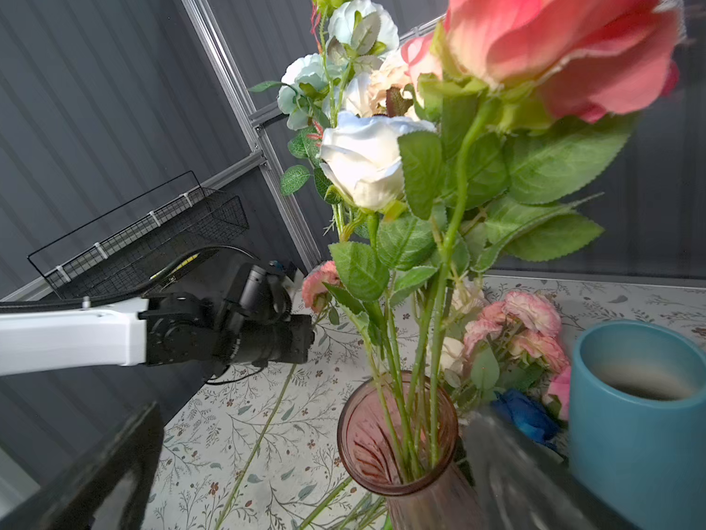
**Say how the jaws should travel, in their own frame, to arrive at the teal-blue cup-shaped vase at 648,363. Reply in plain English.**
Measured from the fingertips in the tool frame, the teal-blue cup-shaped vase at 648,363 lies 10.1 inches right, 3.9 inches down and 4.7 inches forward.

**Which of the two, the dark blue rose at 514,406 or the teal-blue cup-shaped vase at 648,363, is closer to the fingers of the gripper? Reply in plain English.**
Given the dark blue rose at 514,406 and the teal-blue cup-shaped vase at 648,363, the closer one to the gripper is the teal-blue cup-shaped vase.

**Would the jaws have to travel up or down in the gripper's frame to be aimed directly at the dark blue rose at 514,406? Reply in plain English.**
To aim directly at the dark blue rose at 514,406, the end effector must shift, in its own frame, down.

